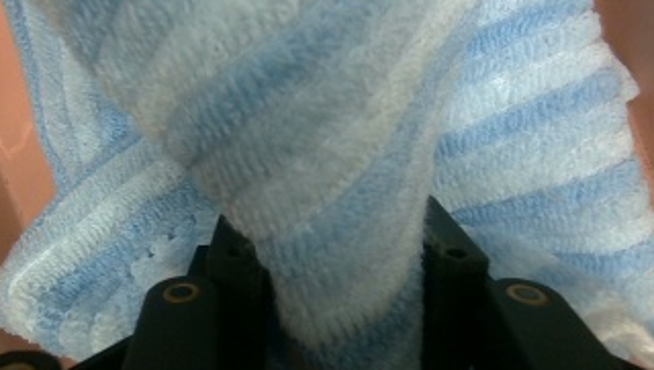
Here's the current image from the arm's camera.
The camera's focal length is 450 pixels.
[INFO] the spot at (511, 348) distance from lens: 62 millimetres
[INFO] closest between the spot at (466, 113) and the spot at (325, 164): the spot at (325, 164)
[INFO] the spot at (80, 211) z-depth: 91 millimetres
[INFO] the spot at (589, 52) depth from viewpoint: 100 millimetres
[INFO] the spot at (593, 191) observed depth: 99 millimetres
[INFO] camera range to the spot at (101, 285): 93 millimetres
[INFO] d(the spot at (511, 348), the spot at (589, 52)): 70 millimetres
